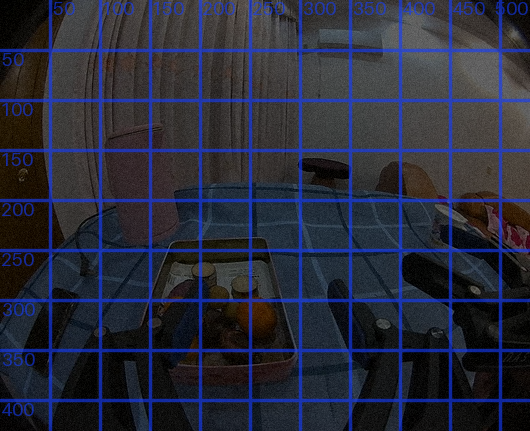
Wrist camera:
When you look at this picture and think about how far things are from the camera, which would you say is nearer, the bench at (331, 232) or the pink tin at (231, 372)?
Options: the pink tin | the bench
the pink tin
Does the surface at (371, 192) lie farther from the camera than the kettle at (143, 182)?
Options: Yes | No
Yes
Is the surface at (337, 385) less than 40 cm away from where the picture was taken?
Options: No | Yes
Yes
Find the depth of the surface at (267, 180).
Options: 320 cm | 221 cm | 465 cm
221 cm
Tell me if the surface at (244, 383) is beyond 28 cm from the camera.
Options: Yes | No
No
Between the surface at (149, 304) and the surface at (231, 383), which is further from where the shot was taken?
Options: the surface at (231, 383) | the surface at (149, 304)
the surface at (149, 304)
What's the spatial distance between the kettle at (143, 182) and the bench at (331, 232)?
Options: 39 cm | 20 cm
39 cm
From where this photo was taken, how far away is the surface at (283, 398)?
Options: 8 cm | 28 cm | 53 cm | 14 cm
14 cm
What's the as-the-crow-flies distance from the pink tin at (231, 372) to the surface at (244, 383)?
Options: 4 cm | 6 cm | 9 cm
4 cm
